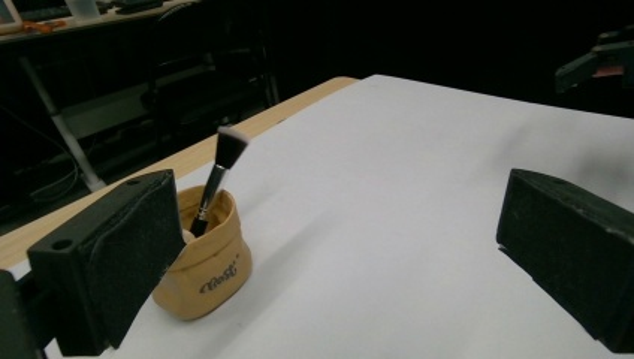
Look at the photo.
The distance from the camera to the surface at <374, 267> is 291 millimeters.
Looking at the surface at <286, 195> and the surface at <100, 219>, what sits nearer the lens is the surface at <100, 219>.
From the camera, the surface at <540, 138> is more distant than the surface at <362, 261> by 152 millimeters.
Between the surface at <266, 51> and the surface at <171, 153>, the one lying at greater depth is the surface at <171, 153>.
